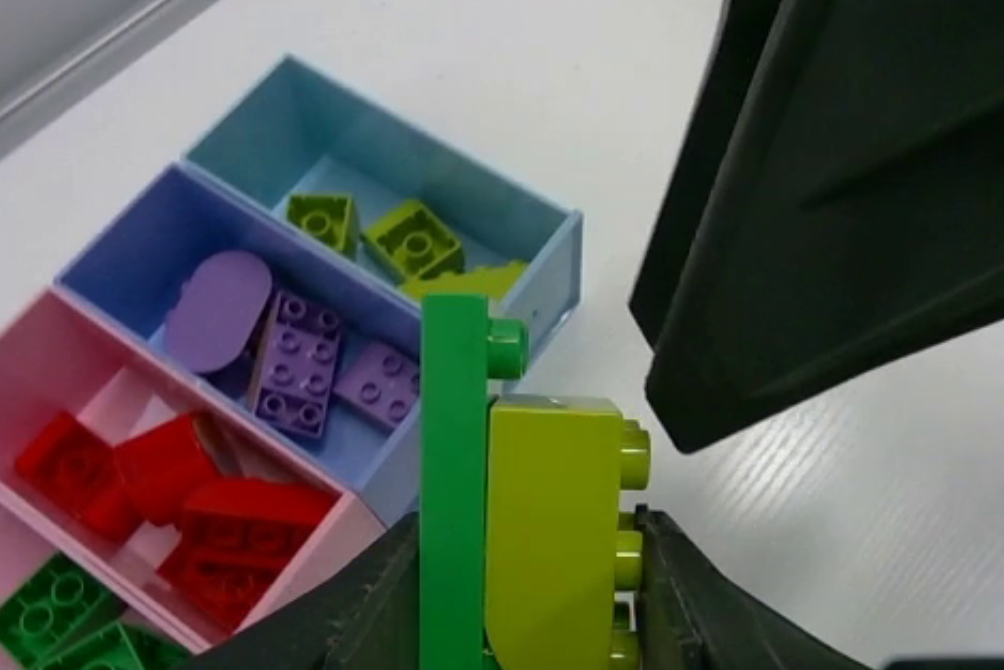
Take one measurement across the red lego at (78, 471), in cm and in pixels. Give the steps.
True size ≈ 6.1 cm
Edge pixels: (36, 437), (139, 520)
Size in the image = sqrt((139 - 36)^2 + (520 - 437)^2) = 132 px
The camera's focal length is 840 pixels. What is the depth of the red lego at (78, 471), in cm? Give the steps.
Depth = focal length * true size / size in the image = 840 * 6.1 / 132 = 38.8 cm
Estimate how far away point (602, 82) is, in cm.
47.2
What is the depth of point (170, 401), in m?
0.395
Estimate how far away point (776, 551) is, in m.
0.373
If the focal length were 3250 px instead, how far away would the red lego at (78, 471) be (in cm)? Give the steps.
Depth = focal length * true size / size in the image = 3250 * 6.1 / 132 = 150.2 cm
